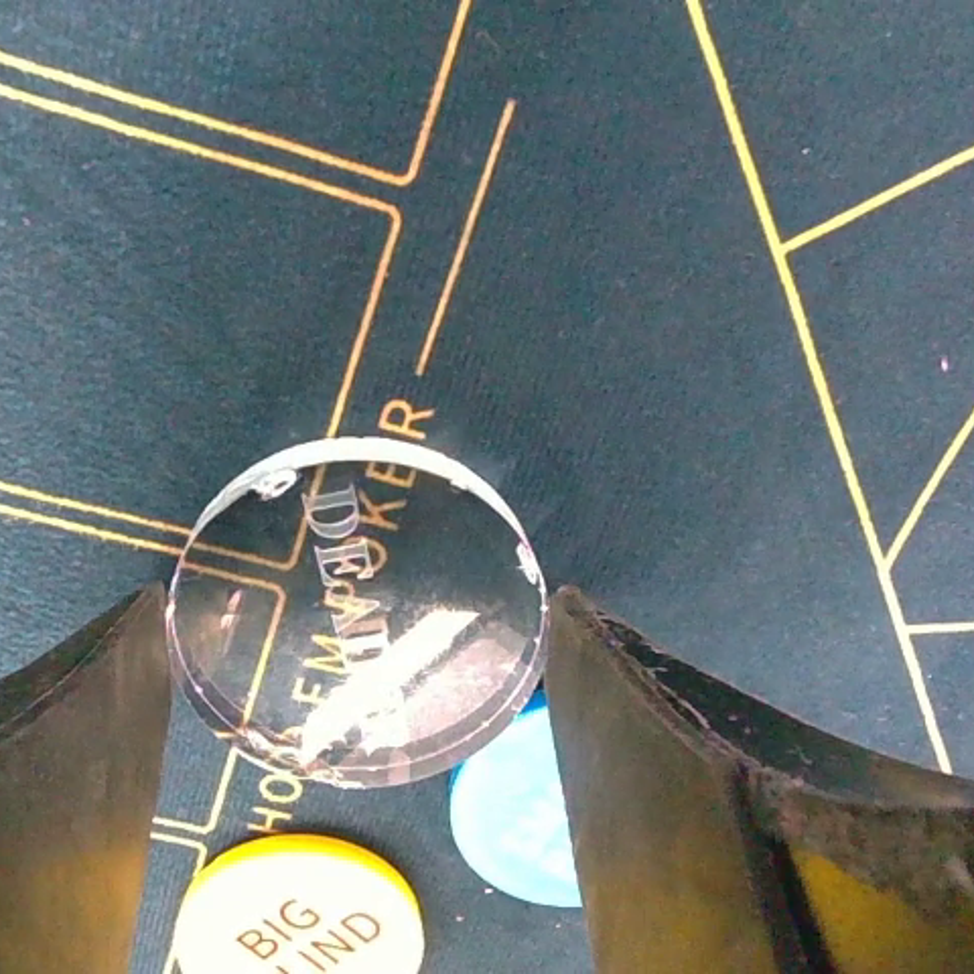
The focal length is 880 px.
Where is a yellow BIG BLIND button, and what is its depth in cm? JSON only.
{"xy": [299, 903], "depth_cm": 17.3}
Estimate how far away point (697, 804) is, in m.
0.078
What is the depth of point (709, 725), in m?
0.085
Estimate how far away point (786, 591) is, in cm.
15.3
